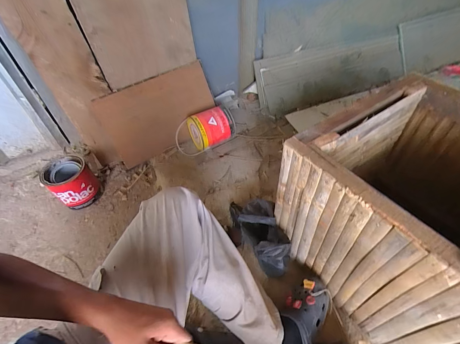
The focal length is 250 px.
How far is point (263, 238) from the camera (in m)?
0.715
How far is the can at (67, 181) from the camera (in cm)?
95.7
